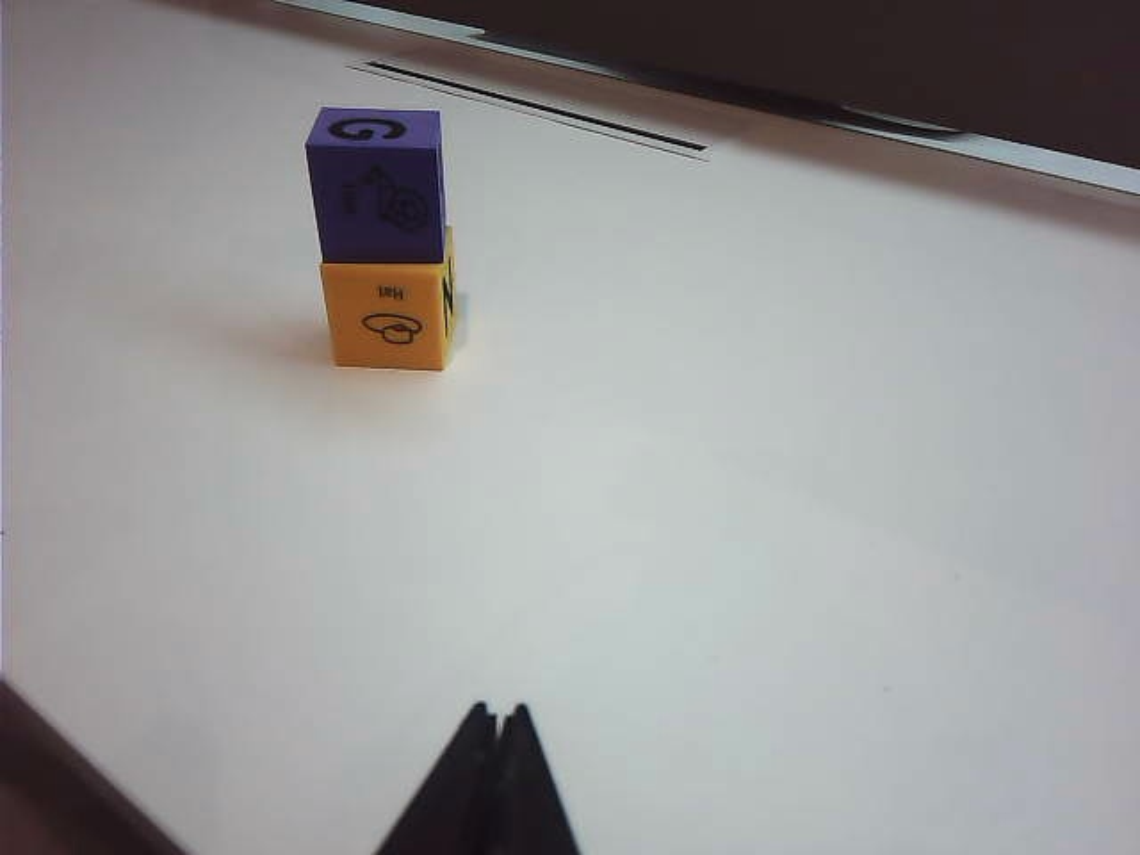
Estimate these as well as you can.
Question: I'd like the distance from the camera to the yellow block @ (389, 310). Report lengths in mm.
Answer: Somewhere near 358 mm.

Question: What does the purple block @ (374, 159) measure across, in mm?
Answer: 52 mm or so.

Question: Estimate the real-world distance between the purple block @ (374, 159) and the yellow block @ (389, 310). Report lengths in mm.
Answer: I'd say 65 mm.

